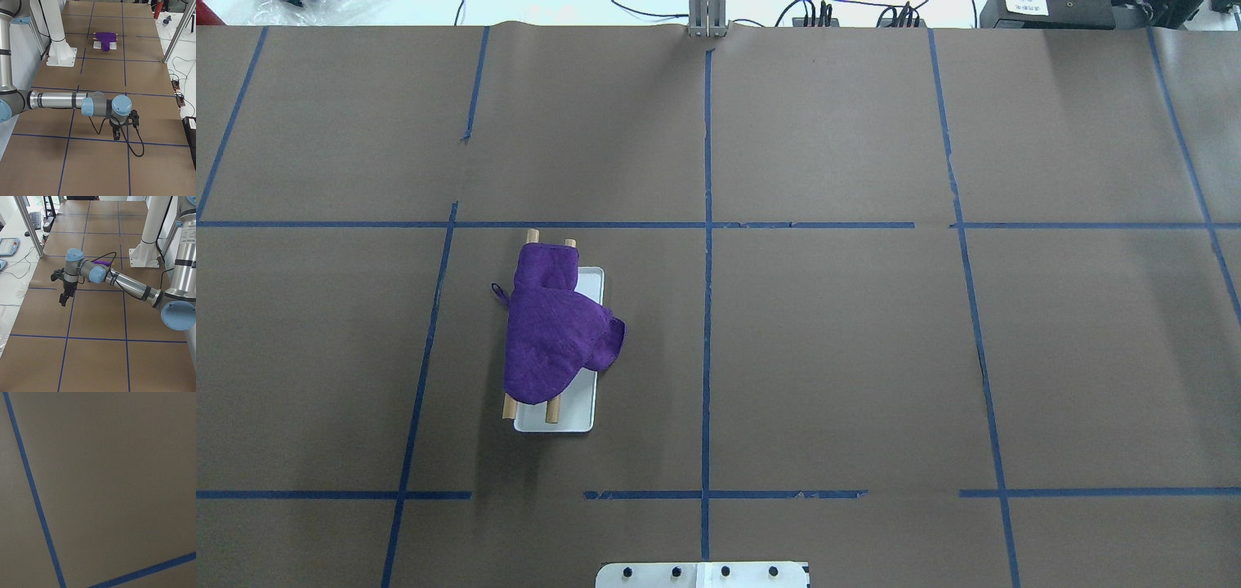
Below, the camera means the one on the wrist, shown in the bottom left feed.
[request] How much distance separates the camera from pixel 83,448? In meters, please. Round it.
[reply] About 0.47 m.
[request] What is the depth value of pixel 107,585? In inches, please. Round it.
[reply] 16 in from the camera.
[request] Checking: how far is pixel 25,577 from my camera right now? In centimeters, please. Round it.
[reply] 46 cm or so.
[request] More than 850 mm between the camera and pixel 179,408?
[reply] No.
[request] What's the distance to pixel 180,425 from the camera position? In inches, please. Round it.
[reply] Depth: 17 in.
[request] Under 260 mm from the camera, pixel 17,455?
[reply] No.
